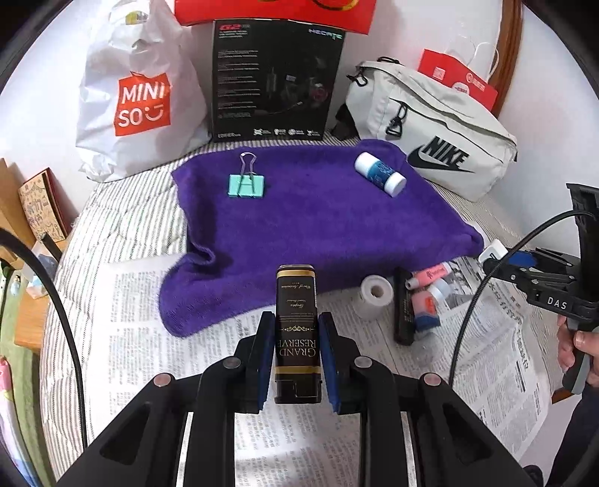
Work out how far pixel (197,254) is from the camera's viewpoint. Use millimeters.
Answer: 180 mm
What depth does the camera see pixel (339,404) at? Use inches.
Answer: 2.5 in
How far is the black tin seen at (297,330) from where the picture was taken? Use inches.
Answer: 4.6 in
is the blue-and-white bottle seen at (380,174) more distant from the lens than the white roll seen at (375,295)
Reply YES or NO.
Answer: YES
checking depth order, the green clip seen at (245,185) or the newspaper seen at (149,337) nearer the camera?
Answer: The newspaper
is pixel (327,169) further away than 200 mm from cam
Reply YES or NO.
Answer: YES
